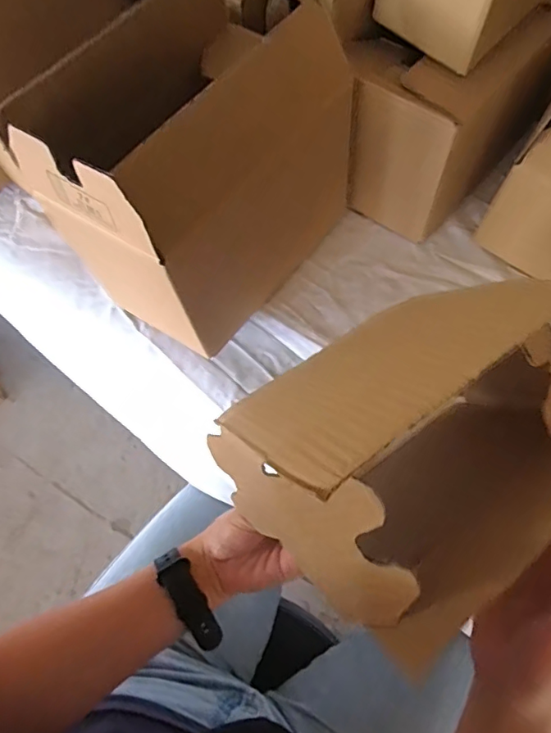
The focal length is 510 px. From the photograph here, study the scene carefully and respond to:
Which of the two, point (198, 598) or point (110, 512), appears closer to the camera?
point (198, 598)

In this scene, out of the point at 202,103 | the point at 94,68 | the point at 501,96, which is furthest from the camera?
the point at 501,96

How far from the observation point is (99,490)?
3.581 ft

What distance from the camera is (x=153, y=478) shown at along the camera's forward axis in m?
1.089

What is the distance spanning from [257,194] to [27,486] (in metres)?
0.933

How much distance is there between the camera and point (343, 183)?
0.510 metres

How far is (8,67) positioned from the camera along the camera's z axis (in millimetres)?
438

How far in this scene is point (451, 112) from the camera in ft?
1.356

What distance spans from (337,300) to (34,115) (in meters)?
0.300

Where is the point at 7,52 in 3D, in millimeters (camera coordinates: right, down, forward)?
(-214, -253, 426)

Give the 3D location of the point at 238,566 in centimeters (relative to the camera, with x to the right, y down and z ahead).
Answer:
(-2.9, 15.7, 39.8)

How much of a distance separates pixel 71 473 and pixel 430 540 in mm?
987

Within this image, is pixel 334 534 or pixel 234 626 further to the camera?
pixel 234 626

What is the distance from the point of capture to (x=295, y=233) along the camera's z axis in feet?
1.593

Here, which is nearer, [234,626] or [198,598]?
[198,598]

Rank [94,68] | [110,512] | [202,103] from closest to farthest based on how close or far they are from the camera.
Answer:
1. [202,103]
2. [94,68]
3. [110,512]

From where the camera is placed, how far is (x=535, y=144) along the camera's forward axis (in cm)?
42.4

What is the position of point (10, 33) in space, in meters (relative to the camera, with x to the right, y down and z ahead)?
(-0.208, -0.262, 0.418)

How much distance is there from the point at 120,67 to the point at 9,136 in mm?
105

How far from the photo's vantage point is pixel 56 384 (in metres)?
1.143

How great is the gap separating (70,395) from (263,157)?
0.897 metres

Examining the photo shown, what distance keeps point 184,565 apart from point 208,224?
263 mm

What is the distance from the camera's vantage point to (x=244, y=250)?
438 millimetres
